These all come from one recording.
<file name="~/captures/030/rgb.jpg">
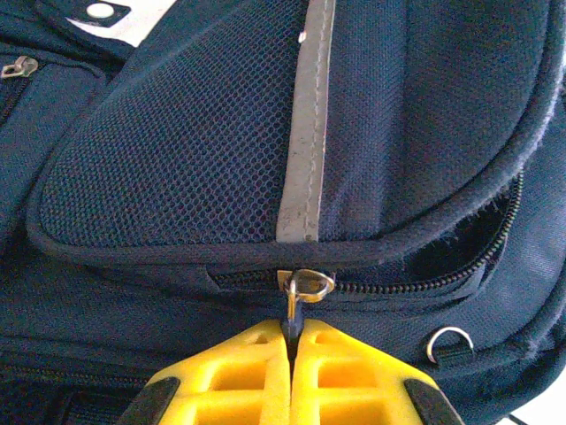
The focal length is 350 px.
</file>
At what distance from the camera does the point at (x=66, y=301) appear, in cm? 11.1 centimeters.
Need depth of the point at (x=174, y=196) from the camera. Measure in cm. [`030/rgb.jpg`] 8.9 centimeters.
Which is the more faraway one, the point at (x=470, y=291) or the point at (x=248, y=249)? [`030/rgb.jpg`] The point at (x=470, y=291).
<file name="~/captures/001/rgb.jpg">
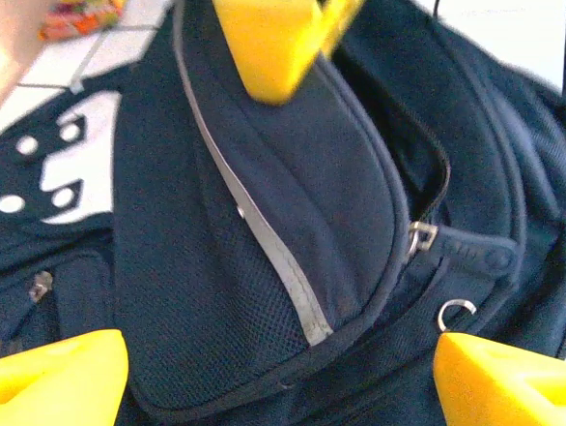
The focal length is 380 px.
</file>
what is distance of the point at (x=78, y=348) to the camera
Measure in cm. 8.0 centimeters.
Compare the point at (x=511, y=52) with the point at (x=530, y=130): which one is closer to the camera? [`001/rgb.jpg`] The point at (x=530, y=130).
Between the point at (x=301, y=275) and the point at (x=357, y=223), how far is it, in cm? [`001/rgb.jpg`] 2.8 centimeters.
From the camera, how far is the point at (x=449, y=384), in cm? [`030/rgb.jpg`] 12.4 centimeters.
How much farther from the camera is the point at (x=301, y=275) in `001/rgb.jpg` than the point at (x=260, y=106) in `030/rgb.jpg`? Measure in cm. 4.5 centimeters.
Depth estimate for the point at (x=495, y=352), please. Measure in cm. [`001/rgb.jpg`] 8.1 centimeters.
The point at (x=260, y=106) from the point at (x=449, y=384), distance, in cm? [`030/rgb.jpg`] 11.5 centimeters.
